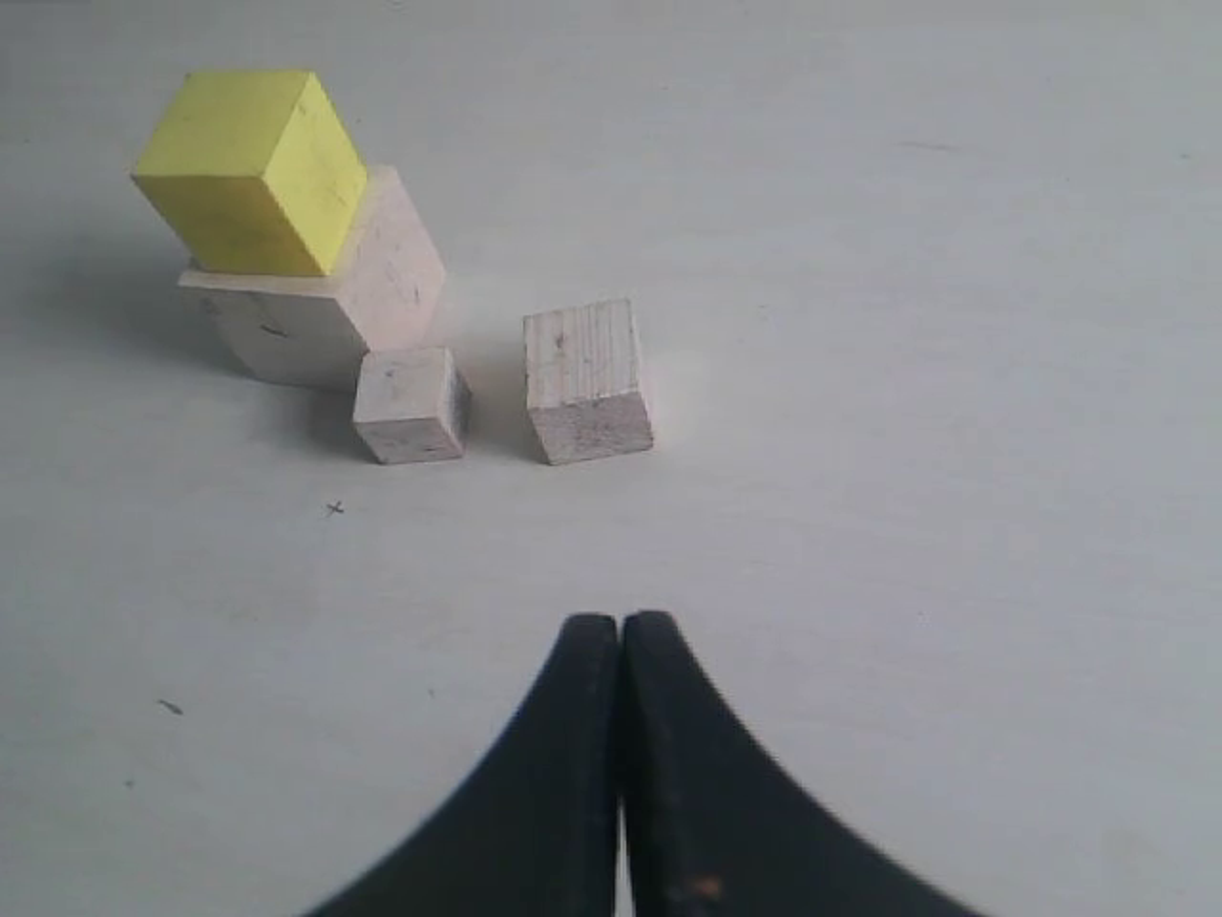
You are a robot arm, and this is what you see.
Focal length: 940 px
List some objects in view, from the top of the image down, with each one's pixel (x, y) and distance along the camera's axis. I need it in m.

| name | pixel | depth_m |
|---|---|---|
| yellow block | [258, 172] | 0.359 |
| wooden block | [382, 293] | 0.440 |
| wooden block | [585, 396] | 0.389 |
| wooden block | [411, 405] | 0.415 |

